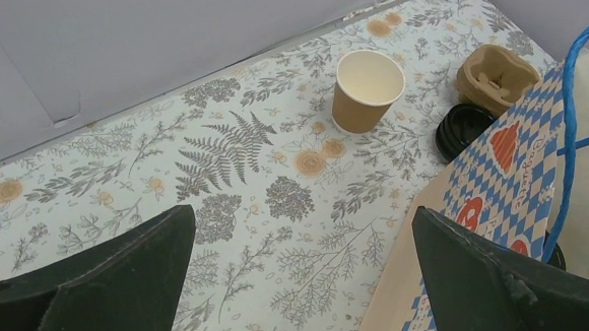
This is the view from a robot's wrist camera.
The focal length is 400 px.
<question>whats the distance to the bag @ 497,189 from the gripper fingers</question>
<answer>Approximately 21.2 centimetres.</answer>
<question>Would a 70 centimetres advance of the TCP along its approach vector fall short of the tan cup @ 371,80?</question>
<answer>no</answer>
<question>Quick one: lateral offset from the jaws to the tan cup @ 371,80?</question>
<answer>Probably 8.4 centimetres to the right.</answer>
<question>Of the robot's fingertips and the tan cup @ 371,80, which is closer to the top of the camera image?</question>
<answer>The tan cup @ 371,80 is nearer the top of the camera image than the robot's fingertips.</answer>
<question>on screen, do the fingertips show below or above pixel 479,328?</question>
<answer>The fingertips appear above pixel 479,328 in the photo.</answer>
